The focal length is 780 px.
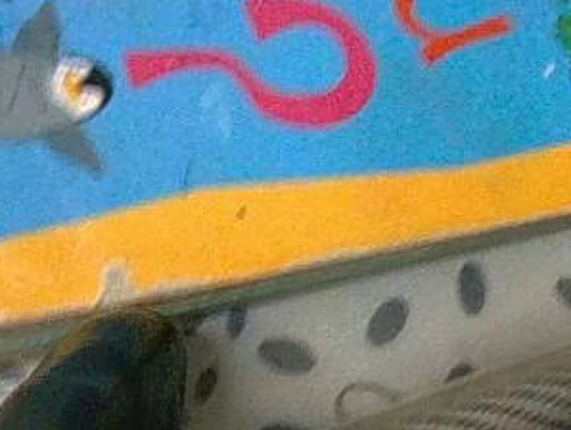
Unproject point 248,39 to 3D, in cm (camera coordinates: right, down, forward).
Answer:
(-0.5, -2.6, 12.2)

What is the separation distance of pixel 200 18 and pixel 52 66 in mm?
23

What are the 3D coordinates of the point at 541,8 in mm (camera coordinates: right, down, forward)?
(45, -36, 137)

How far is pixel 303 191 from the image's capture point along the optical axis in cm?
11.5

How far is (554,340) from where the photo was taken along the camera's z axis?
0.385 feet

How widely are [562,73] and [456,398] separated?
0.059 m

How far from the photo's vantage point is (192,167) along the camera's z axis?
112mm

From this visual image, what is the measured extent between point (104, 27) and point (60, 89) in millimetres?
12

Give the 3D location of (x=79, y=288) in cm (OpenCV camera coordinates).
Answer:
(-2.6, 1.0, 10.4)

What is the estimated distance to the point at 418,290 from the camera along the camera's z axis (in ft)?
0.378

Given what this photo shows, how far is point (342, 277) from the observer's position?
113 millimetres

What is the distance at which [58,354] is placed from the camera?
85 mm

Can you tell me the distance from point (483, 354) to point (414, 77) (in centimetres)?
4.5

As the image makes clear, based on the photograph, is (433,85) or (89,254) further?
(433,85)

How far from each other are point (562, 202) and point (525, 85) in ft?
0.069

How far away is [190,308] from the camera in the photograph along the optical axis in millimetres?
109

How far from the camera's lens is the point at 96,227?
107 millimetres

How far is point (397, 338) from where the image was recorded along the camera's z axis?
112mm
